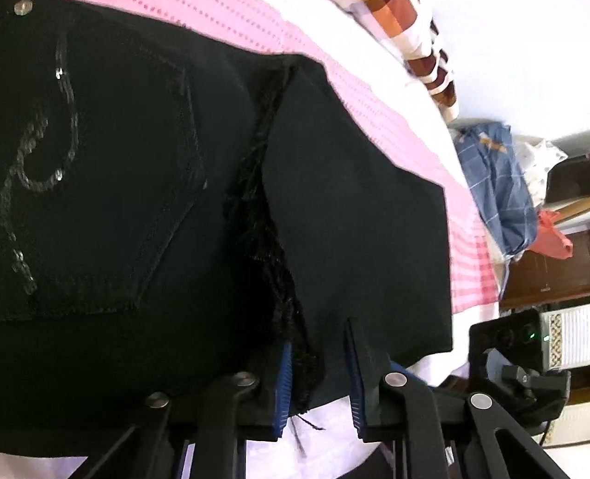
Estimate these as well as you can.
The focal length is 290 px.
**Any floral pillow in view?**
no

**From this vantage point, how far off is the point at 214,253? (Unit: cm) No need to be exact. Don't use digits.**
twelve centimetres

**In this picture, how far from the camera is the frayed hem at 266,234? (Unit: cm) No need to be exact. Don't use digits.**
thirteen centimetres

